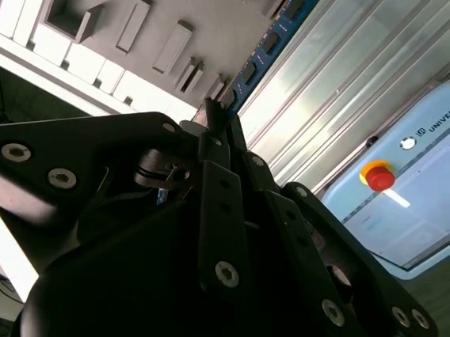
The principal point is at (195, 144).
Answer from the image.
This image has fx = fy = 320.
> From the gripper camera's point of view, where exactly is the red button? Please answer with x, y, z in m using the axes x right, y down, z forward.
(0.214, 0.040, 0.360)
